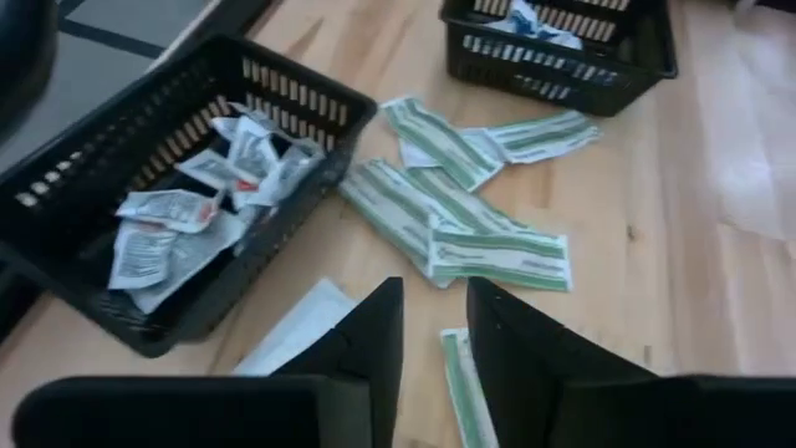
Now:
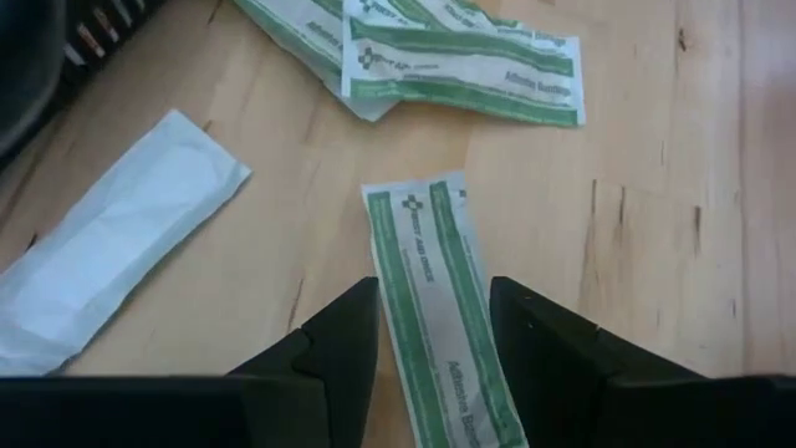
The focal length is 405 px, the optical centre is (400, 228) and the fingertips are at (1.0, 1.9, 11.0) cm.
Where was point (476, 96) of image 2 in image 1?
[505, 274]
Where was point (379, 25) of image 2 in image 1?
[449, 232]
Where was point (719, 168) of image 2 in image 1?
[659, 319]
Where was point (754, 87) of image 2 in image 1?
[676, 262]
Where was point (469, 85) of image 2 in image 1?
[501, 268]
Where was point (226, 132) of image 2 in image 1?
[353, 291]
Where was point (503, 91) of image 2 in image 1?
[521, 271]
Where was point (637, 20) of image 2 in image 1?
[601, 220]
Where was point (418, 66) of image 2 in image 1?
[471, 257]
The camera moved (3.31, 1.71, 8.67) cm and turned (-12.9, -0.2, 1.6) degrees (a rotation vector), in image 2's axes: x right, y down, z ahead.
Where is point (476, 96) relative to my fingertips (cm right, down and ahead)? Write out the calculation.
Match in image 1: (505, 274)
Lens distortion: small
With the camera's turn undone = (505, 274) rotated by (12.9, 0.2, -1.6) degrees = (507, 179)
Shift in y = 179 − 96 = 83 px
Pixels from centre = 179 − 228 = -49 px
Depth = (focal length × move down − pixels from centre × move ahead) / shift = (405 × 1.71 − (-49) × 8.67) / 83 = (692.55 − (-424.83)) / 83 = 1117.38 / 83 = 13.5 cm
Right of the camera = (x − centre x) × depth / focal length = (476 − 400) × 13.5 / 405 = 2.5 cm
Down from the camera = (y − centre y) × depth / focal length = (96 − 228) × 13.5 / 405 = -4.4 cm
Offset = (right, down, depth) − fingertips = (2.5, -4.4, 13.5) − (1.0, 1.9, 11.0) = (1.5, -6.3, 2.5) cm
Between the fingers? no
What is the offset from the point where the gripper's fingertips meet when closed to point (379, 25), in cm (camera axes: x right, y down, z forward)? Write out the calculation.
Match in image 1: (449, 232)
Lens distortion: small
With the camera's turn undone = (449, 232) rotated by (12.9, 0.2, -1.6) degrees = (450, 138)
Shift in y = 138 − 25 = 113 px
Pixels from centre = 138 − 228 = -90 px
Depth = (focal length × move down − pixels from centre × move ahead) / shift = (405 × 1.71 − (-90) × 8.67) / 113 = (692.55 − (-780.3)) / 113 = 1472.85 / 113 = 13.0 cm
Right of the camera = (x − centre x) × depth / focal length = (379 − 400) × 13.0 / 405 = -0.7 cm
Down from the camera = (y − centre y) × depth / focal length = (25 − 228) × 13.0 / 405 = -6.5 cm
Offset = (right, down, depth) − fingertips = (-0.7, -6.5, 13.0) − (1.0, 1.9, 11.0) = (-1.7, -8.4, 2.0) cm
Between the fingers? no
